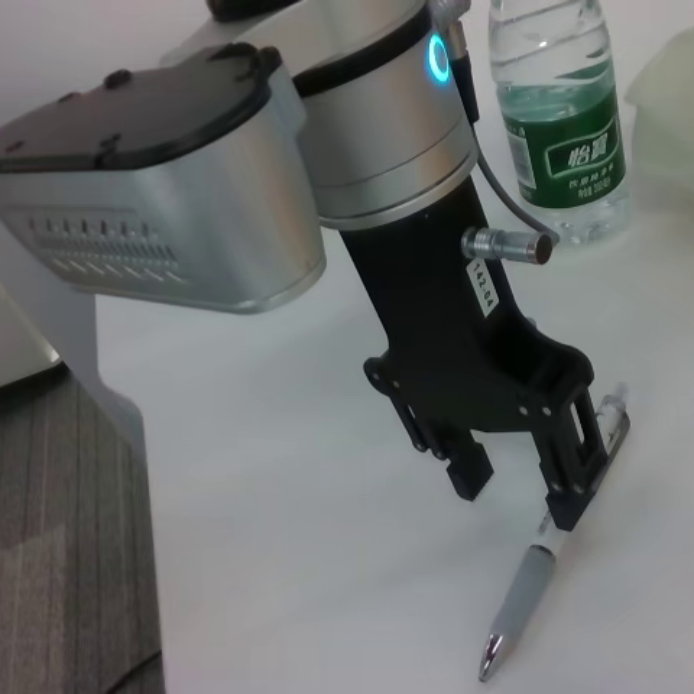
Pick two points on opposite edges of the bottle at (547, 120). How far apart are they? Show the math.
True size ≈ 5.7 cm
Edge pixels: (506, 126), (618, 111)
Size in the image = √((618 − 506)² + (126 − 111)²) = 113 px
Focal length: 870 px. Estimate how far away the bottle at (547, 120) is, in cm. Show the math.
Distance = focal length × true size ÷ size in the image = 870 × 5.7 ÷ 113 = 43.9 cm
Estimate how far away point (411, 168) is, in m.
0.215
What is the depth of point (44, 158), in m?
0.143
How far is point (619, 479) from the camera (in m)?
0.368
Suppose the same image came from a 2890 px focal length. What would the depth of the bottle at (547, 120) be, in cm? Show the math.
Distance = focal length × true size ÷ size in the image = 2890 × 5.7 ÷ 113 = 145.8 cm
